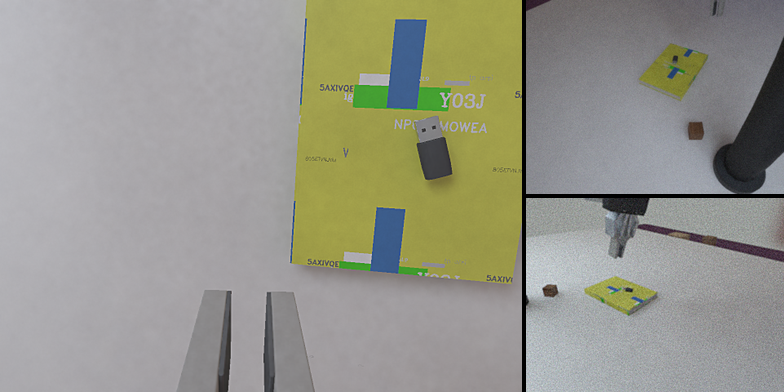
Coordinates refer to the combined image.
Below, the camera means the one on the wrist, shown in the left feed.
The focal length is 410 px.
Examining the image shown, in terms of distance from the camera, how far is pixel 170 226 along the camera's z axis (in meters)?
0.275

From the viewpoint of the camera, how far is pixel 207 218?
0.888 ft

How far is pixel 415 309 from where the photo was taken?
262mm

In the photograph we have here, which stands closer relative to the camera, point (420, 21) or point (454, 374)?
point (420, 21)

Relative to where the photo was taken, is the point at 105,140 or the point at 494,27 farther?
the point at 105,140

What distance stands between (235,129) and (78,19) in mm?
121

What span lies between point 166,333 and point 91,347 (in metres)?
0.060

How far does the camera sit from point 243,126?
257mm

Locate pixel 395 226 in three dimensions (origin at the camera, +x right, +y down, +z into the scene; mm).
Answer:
(78, 17, 238)

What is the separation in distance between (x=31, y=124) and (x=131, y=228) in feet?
0.313

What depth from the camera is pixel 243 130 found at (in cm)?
25.7

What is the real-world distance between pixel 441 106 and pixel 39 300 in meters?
0.298

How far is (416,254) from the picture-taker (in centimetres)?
23.9

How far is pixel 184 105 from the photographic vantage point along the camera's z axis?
10.21 inches

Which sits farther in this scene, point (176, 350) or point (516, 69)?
point (176, 350)

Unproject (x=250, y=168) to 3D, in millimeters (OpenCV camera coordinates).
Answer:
(-6, -17, 261)

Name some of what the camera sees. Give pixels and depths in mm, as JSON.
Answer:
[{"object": "plug", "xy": [432, 149], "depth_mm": 218}, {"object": "book", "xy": [375, 138], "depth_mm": 231}]

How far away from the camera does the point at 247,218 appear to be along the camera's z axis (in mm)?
267
